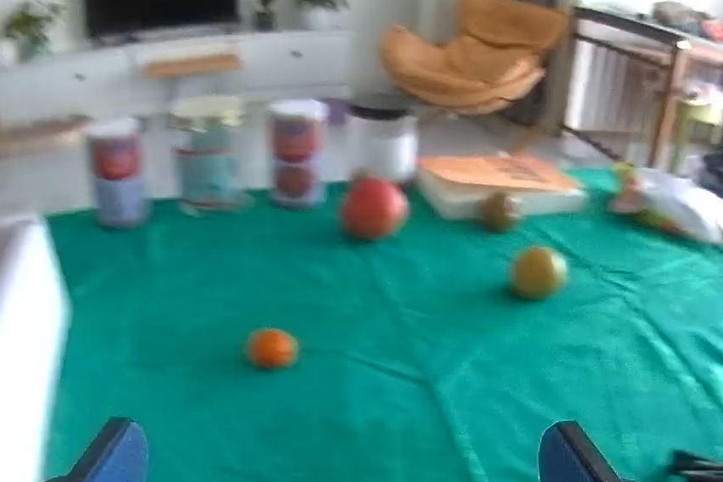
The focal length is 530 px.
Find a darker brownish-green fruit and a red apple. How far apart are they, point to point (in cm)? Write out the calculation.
Darker brownish-green fruit: pixel (539, 270), depth: about 46.7 cm
Red apple: pixel (372, 208), depth: about 53.6 cm
Difference across the image: about 16.5 cm
Depth difference = 53.6 - 46.7 = 6.9 cm
Straight-line distance = sqrt(difference across the image^2 + depth difference^2) = sqrt(16.5^2 + 6.9^2) = 17.9 cm
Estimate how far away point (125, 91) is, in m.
2.57
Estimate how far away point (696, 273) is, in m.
0.54
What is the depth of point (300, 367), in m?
0.41
